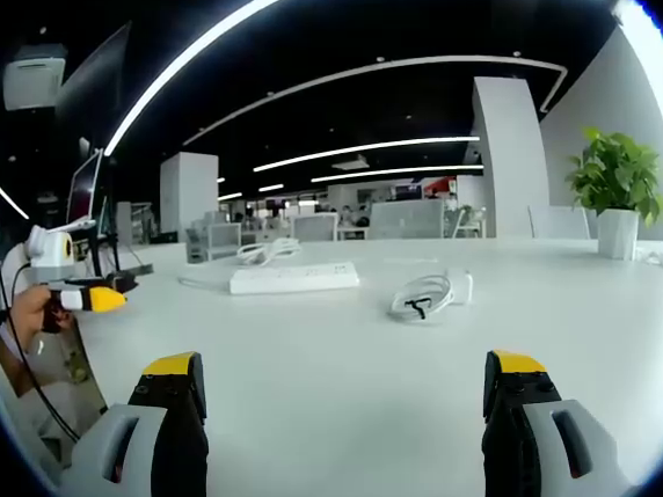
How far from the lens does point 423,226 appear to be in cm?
129.8

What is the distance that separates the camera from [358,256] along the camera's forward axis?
2.352 ft

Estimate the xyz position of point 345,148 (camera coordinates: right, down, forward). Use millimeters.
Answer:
(259, -1892, 4383)

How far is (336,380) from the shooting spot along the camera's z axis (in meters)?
0.150

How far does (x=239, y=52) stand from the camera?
192.4 centimetres

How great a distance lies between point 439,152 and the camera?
4.246m

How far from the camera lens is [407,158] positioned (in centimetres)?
448.2

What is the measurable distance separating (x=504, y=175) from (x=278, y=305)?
303.2 cm

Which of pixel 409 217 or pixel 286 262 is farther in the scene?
pixel 409 217

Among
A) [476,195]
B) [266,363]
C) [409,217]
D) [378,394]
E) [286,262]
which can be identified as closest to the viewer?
[378,394]

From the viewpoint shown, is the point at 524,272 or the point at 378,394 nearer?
the point at 378,394

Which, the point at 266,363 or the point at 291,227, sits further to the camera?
the point at 291,227

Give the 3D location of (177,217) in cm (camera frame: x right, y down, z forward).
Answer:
(-284.9, -58.3, 388.2)

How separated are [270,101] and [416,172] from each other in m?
3.020

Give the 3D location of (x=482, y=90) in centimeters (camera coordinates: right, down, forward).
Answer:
(188.5, -202.9, 219.4)

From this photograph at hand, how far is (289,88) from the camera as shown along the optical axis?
8.930 feet

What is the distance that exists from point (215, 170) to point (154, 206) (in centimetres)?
166.7

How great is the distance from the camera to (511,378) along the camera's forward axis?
65 millimetres

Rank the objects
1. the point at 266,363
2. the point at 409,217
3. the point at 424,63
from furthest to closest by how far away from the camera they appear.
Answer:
the point at 424,63, the point at 409,217, the point at 266,363

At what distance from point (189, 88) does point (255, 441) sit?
3695 millimetres

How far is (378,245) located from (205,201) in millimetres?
4367

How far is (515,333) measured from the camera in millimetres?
175

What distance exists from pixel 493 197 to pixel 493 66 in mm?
1715
